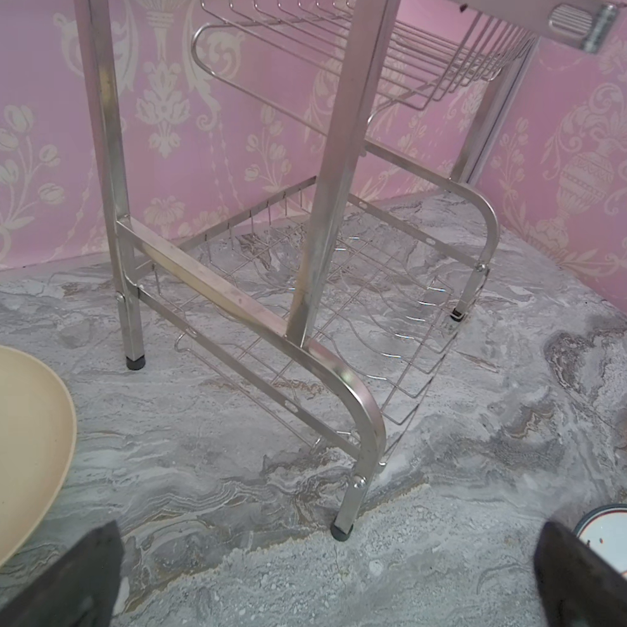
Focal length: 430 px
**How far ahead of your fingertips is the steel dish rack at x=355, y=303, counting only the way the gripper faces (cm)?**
41.4

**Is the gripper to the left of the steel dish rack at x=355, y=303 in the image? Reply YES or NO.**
YES

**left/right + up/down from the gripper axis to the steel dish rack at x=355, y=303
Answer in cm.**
right by 4.0, down by 15.2

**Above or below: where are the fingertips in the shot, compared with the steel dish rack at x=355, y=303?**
below

